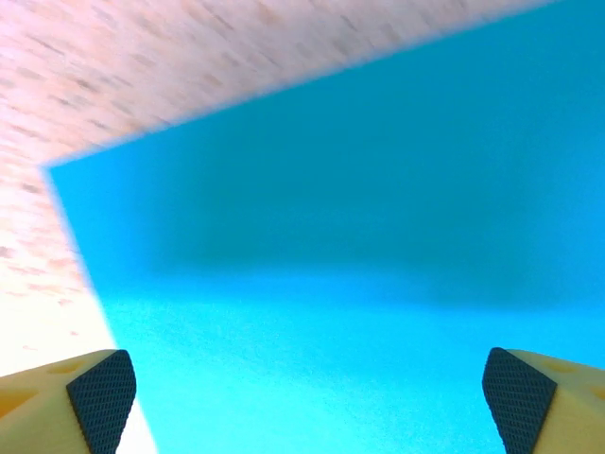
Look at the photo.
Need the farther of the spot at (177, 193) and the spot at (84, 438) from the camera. the spot at (177, 193)
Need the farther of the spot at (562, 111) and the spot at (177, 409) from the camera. the spot at (177, 409)
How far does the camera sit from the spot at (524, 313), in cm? 12.6cm
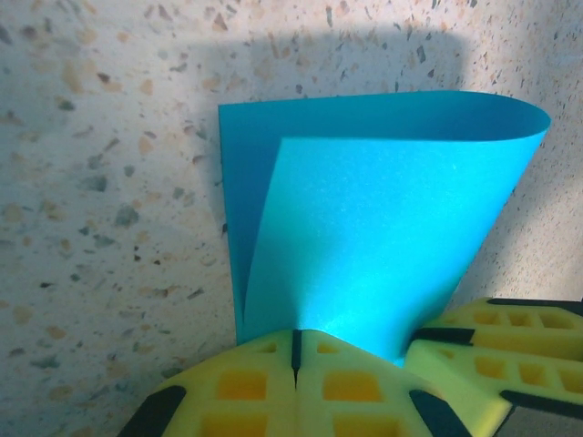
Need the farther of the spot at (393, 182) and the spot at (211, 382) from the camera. the spot at (393, 182)
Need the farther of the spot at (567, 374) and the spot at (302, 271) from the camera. the spot at (567, 374)
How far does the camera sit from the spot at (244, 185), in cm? 6.8cm
